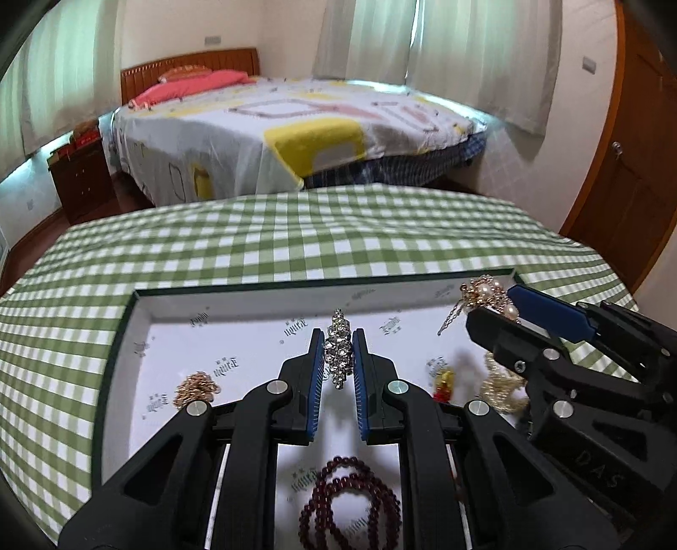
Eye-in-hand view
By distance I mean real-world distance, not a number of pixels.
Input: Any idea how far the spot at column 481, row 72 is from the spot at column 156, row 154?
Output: 155.2 cm
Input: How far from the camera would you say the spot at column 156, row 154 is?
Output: 60.3 cm
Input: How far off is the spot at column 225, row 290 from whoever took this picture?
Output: 16.8 cm
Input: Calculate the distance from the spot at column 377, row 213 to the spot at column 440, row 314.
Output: 18.9 cm
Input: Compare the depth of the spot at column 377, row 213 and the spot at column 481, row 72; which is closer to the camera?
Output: The spot at column 377, row 213
